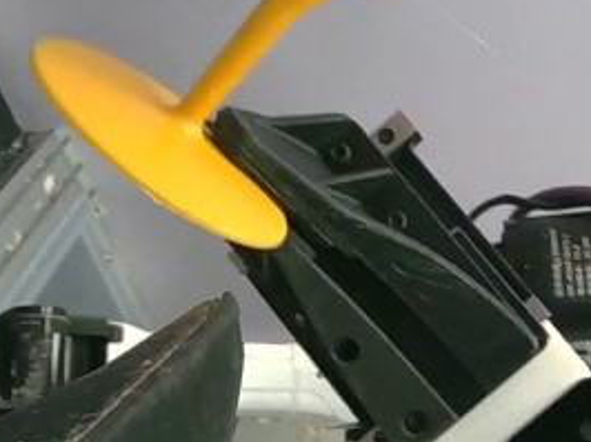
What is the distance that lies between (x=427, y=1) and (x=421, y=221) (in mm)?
442

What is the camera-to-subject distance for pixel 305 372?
0.617 m

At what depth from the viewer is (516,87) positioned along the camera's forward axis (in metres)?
0.715

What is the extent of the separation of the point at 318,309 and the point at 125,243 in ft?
2.193

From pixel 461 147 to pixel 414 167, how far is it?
46.6cm

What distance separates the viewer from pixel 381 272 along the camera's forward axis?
0.839ft

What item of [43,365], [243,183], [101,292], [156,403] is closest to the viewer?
[156,403]

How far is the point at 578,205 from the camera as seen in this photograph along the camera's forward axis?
15.11 inches

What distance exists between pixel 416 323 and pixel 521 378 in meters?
0.042

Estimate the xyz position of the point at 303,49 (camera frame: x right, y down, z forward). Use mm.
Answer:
(8, -142, 729)

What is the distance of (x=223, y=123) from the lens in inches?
8.92

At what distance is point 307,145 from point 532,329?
93mm

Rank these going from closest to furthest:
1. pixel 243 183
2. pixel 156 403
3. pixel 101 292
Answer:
pixel 156 403, pixel 243 183, pixel 101 292

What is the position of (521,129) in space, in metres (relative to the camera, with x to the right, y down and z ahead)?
(0.196, -0.079, 0.738)

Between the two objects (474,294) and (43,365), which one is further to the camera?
(43,365)

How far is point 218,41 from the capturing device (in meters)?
0.738

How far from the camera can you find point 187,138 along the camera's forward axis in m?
0.214

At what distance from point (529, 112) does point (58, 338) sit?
0.416 metres

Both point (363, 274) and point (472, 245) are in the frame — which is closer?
point (363, 274)

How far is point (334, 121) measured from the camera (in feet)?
0.929

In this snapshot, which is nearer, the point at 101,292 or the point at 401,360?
the point at 401,360

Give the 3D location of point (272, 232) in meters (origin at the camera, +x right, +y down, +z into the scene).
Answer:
(-0.005, 0.003, 0.219)

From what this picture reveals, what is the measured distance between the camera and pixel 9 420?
96 mm
